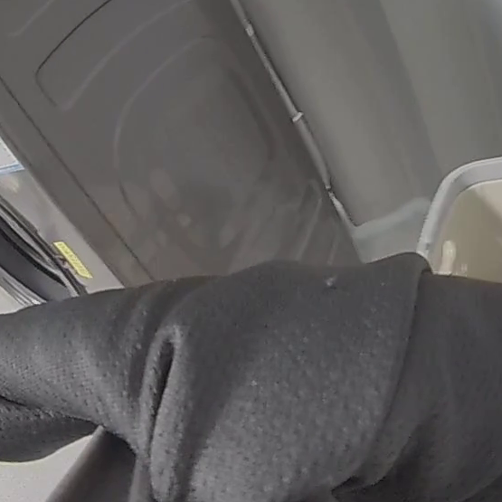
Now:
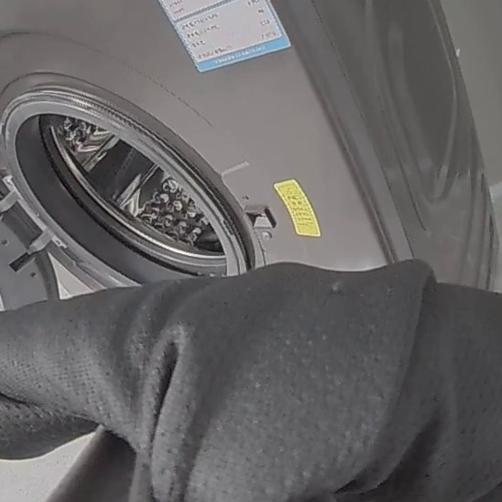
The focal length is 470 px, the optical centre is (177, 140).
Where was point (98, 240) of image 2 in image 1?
[13, 261]
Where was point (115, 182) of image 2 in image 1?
hidden
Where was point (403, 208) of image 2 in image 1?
[148, 263]
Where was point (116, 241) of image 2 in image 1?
[28, 262]
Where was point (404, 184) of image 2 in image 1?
[152, 246]
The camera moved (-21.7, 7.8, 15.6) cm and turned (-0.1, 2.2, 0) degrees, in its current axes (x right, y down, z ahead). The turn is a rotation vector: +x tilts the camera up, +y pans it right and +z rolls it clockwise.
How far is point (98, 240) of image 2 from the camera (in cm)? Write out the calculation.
Same point in image 1: (13, 261)
Lens distortion: too large to triangulate
Depth by eye ~ 64.6 cm
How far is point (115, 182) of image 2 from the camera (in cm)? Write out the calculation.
Same point in image 1: hidden, so can't triangulate
Depth by eye ~ 76.6 cm
